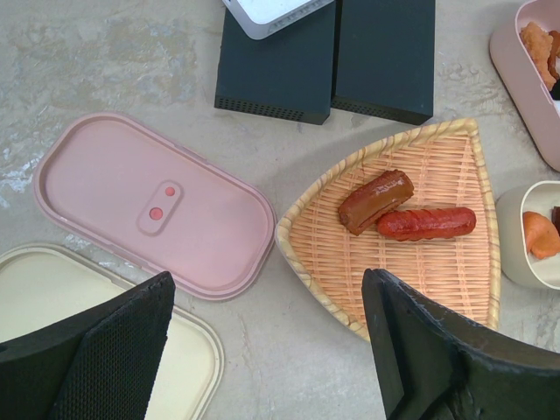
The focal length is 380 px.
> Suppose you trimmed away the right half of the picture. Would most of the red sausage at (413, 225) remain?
no
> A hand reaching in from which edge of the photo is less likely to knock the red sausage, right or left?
left
